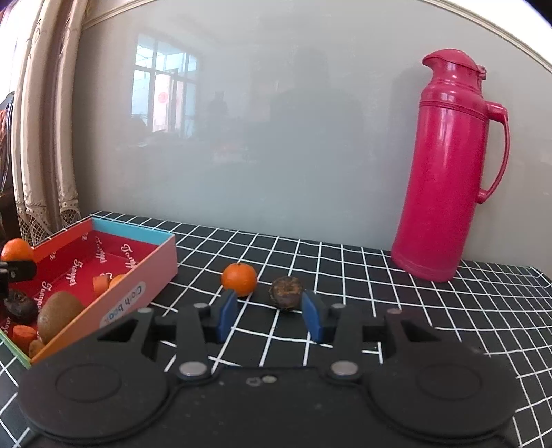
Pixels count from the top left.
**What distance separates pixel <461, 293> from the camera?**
approximately 32.7 cm

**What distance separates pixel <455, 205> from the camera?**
approximately 32.1 cm

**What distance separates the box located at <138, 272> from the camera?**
approximately 24.2 cm

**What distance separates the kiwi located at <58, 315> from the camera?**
approximately 16.9 cm

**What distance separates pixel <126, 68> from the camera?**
approximately 43.9 cm

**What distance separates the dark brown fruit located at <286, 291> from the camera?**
approximately 28.9 cm

